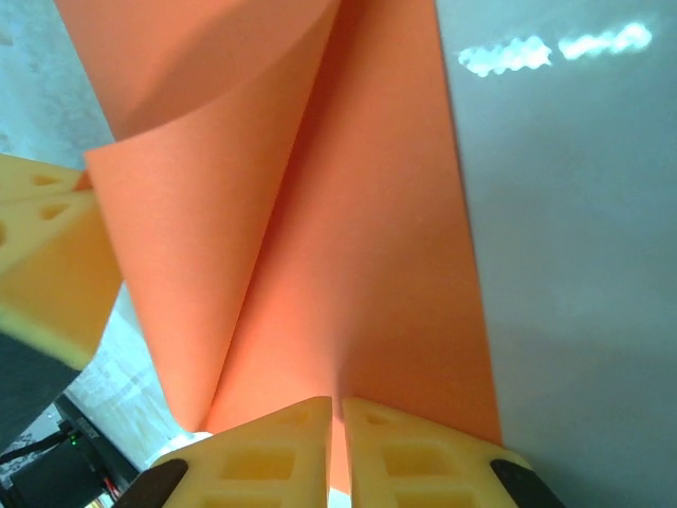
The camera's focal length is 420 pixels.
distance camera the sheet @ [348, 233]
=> 69 millimetres
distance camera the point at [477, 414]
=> 67 millimetres
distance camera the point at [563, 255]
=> 49 millimetres
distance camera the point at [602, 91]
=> 40 millimetres
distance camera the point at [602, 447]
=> 56 millimetres
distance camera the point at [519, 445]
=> 65 millimetres
